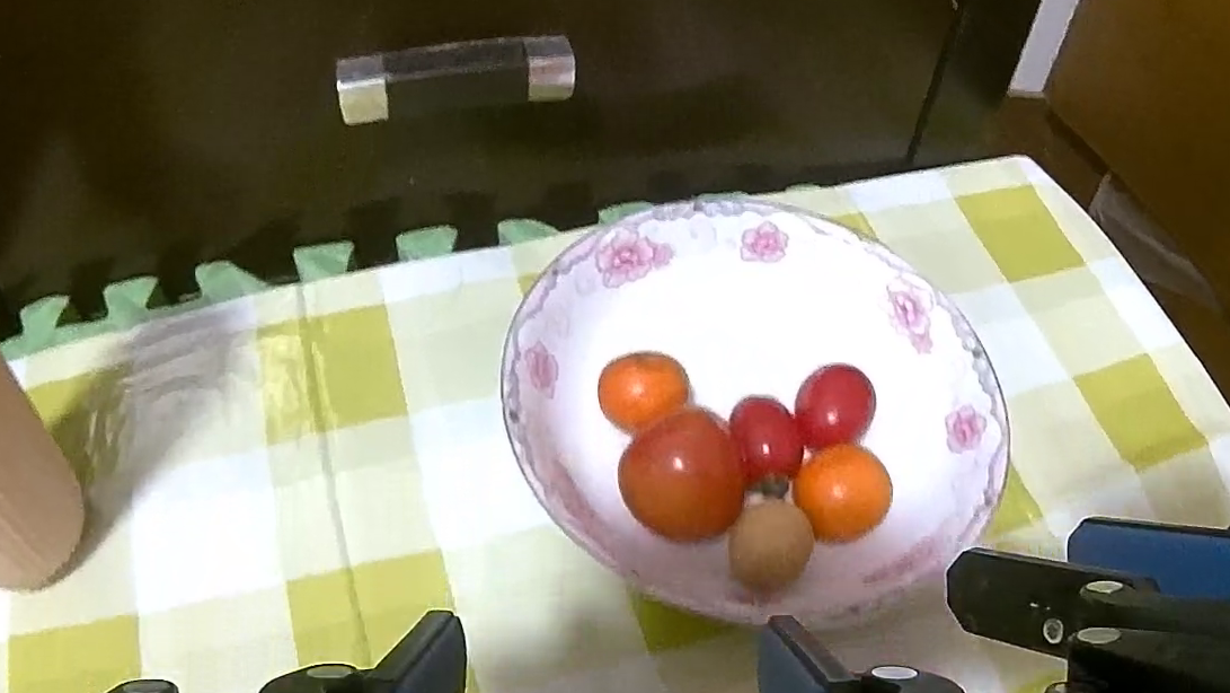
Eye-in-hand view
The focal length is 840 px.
Query: After a quarter turn clockwise of the image, which of the orange fruit located at <841, 488> or the metal handle lies closer to the right edge?
Result: the metal handle
Query: For a vector drawn from the metal handle to the red tomato located at <834, 406> in image coordinates, does its horizontal component point right or left?
Result: right
Query: Which half, top or bottom, does the orange fruit located at <841, 488> occupy after the frame is given a three-quarter turn anticlockwise?
Result: bottom
Query: If the red tomato located at <834, 406> and the metal handle were both pushed leftward across the camera's view, which of the red tomato located at <834, 406> or the metal handle would be in the lead?
Result: the metal handle
